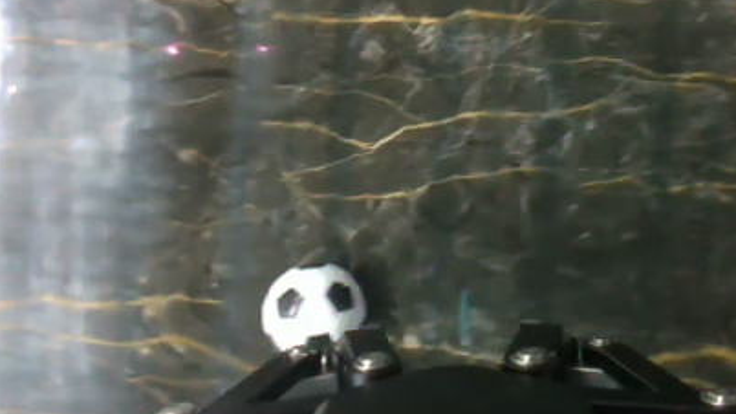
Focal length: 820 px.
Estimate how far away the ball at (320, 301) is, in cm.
28.9
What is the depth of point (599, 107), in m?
0.308
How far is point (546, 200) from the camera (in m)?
0.310
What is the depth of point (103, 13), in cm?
31.9
